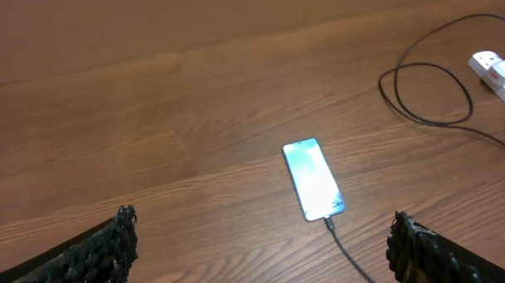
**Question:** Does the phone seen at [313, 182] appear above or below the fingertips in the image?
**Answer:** Above.

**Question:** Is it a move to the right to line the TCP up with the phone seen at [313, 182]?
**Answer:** Yes.

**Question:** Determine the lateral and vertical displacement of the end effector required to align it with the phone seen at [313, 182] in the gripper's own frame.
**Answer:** 91 millimeters to the right, then 239 millimeters down.

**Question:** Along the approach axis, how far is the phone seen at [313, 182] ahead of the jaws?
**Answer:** Approximately 353 millimeters.

